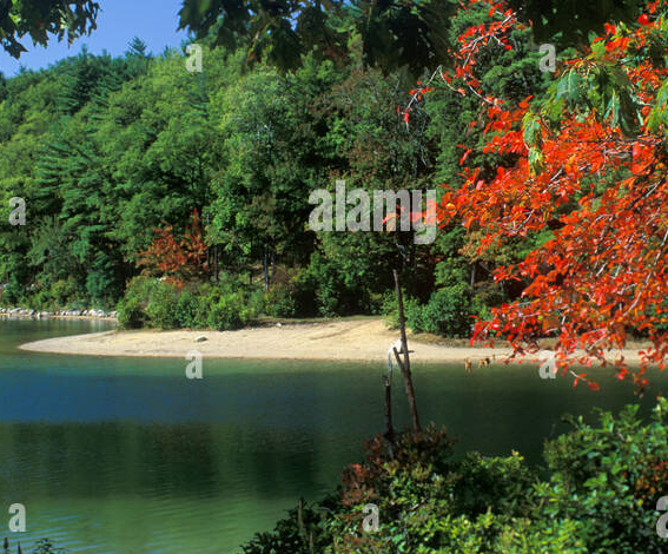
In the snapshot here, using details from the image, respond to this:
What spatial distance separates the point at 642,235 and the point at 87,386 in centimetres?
2654

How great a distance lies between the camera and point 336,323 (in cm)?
4312

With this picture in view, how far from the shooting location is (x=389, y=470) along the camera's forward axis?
8.16 metres

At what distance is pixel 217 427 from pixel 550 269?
49.9ft

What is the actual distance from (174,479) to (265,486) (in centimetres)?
176

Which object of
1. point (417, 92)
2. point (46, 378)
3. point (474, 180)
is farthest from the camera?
point (46, 378)

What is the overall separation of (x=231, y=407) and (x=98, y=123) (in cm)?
4834

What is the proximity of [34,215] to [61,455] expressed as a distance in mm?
54941

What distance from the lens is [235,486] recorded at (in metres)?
15.4

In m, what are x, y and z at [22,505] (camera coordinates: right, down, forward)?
(-4.61, 3.38, 14.50)

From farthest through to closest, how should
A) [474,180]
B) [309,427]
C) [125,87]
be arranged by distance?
[125,87]
[309,427]
[474,180]

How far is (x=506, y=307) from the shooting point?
7264 millimetres

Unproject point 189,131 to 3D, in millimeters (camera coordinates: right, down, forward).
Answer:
(-7969, -8052, 53318)

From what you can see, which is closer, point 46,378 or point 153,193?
point 46,378

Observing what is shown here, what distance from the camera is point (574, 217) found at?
6.60m

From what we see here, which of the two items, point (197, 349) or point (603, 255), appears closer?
point (603, 255)

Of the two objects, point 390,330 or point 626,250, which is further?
point 390,330

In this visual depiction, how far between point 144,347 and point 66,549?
32.7m

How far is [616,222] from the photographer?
630 cm

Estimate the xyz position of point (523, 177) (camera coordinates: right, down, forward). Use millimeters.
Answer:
(1362, -715, 6823)

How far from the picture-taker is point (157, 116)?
6150 centimetres

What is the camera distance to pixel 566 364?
6.79 meters

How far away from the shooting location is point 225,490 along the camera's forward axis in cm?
1504
